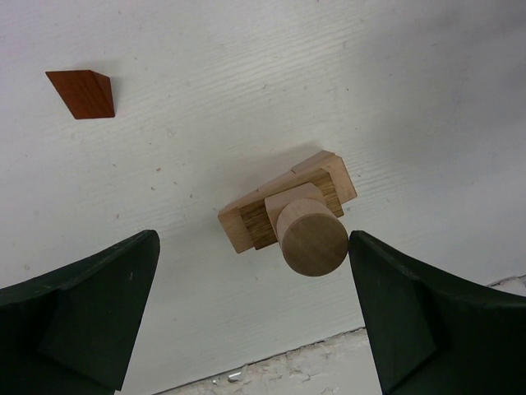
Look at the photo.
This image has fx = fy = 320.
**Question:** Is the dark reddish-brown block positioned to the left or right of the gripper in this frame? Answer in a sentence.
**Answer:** Relative to the end effector, the dark reddish-brown block falls on the left.

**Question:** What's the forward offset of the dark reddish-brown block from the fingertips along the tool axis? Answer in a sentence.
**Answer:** Along the gripper's pointing direction, the dark reddish-brown block lies ahead of the fingertips by 11.8 cm.

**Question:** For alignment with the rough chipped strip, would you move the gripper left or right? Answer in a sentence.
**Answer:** Relative to my fingers, the rough chipped strip is on my right.

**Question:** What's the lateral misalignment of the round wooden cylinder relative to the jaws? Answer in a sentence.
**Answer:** The horizontal offset in the image from the tool tip to the round wooden cylinder is 2.7 cm to the right.

